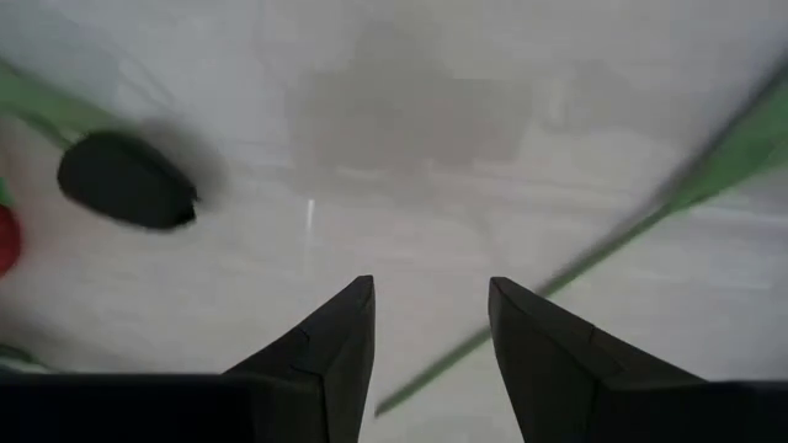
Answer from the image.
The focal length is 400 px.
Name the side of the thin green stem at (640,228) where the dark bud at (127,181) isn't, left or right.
Right
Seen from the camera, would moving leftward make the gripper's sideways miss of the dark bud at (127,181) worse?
No
